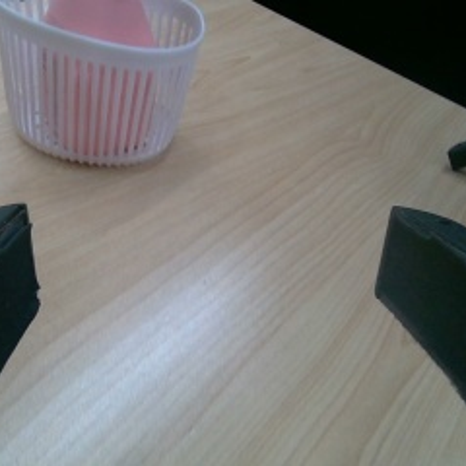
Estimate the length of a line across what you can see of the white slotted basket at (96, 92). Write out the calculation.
True size ≈ 12.1 cm
Edges: (4, 82), (189, 82)
Size in pixels = 189 - 4 = 185 px
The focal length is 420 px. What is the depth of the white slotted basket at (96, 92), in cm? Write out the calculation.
Depth = focal length · true size / size in pixels = 420 · 12.1 / 185 = 27.5 cm
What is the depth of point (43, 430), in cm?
18.2
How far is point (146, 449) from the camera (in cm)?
18.4
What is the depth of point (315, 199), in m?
0.322
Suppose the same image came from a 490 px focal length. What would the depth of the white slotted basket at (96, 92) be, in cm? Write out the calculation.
Depth = focal length · true size / size in pixels = 490 · 12.1 / 185 = 32.0 cm
